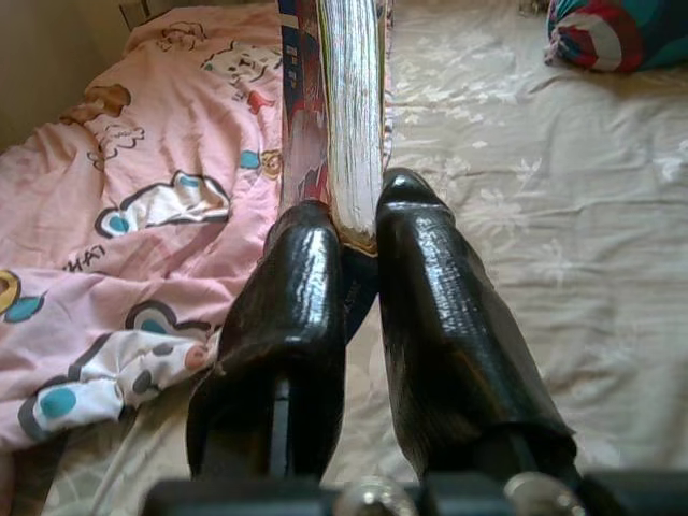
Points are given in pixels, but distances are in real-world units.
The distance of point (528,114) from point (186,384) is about 26.7 in.
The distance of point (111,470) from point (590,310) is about 19.3 in.
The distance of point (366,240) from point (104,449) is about 16.3 in.
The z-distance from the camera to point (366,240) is 3.0 in.
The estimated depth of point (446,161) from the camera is 26.2 in.
